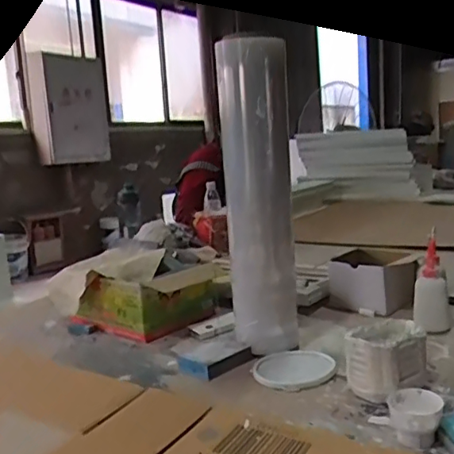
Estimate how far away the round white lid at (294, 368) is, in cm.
88.7
